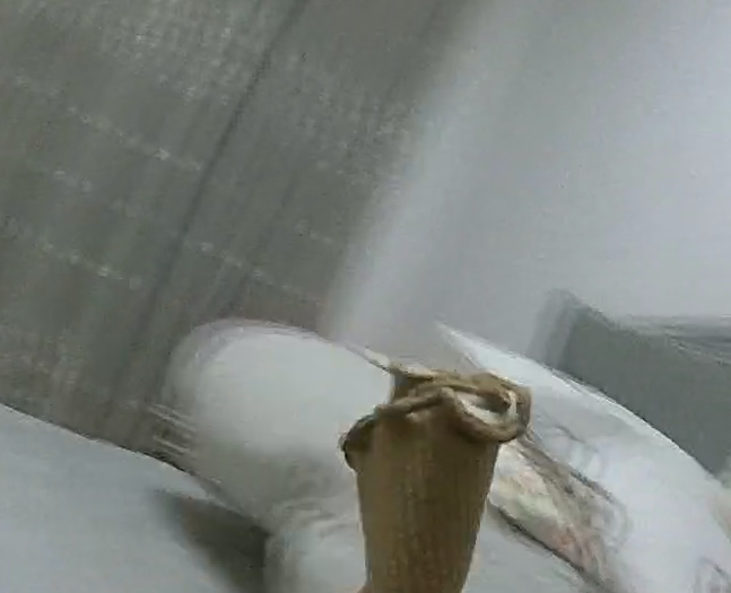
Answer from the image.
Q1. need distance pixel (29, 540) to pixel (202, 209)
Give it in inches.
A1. Around 66.0 in.

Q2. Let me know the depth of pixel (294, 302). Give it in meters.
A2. Around 2.555 m.

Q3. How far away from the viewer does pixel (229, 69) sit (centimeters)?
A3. Around 236.1 cm.

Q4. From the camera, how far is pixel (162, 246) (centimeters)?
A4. Around 233.7 cm.

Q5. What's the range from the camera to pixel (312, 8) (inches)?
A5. Around 96.4 in.

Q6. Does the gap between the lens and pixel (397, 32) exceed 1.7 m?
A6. Yes.

